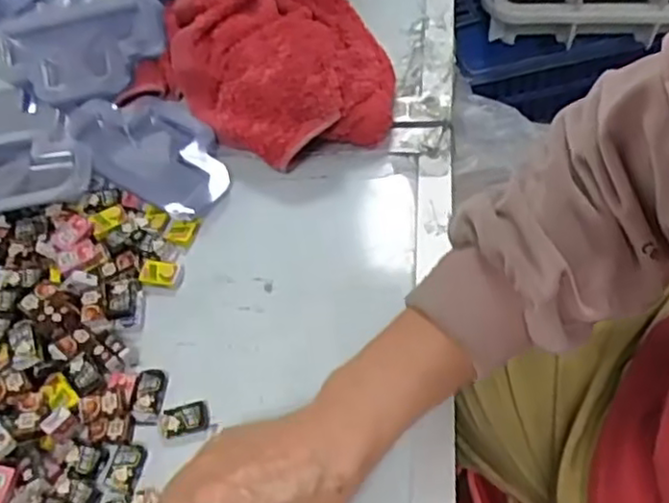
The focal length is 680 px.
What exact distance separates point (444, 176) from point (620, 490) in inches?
9.31

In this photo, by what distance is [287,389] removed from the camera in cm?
43.2

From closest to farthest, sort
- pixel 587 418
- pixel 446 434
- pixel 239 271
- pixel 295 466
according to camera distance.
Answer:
1. pixel 295 466
2. pixel 446 434
3. pixel 587 418
4. pixel 239 271

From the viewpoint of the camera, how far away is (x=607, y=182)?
1.082 ft

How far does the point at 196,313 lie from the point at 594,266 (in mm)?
257

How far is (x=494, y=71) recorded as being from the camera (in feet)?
2.831

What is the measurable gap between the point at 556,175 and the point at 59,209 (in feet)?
1.143

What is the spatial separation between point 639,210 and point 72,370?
0.342 m

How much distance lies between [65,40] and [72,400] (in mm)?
311

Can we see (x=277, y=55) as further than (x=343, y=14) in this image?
No

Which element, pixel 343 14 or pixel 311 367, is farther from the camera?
pixel 343 14

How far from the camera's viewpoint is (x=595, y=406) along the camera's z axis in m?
0.437

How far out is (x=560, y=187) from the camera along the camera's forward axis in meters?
0.347

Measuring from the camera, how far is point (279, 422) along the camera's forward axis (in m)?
0.354

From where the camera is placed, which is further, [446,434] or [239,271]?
[239,271]

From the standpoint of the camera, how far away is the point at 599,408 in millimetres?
437

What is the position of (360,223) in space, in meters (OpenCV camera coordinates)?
(0.019, -0.020, 0.488)

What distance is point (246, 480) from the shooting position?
0.329 m

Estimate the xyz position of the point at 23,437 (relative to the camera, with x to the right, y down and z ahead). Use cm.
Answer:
(-18.1, 10.8, 40.9)

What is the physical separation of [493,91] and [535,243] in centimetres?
57.8

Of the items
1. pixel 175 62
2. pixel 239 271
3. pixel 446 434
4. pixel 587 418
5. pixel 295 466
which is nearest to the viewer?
pixel 295 466

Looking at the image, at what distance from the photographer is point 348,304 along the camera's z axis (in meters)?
0.461

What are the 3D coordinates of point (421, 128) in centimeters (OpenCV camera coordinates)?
(6.7, -9.5, 52.4)
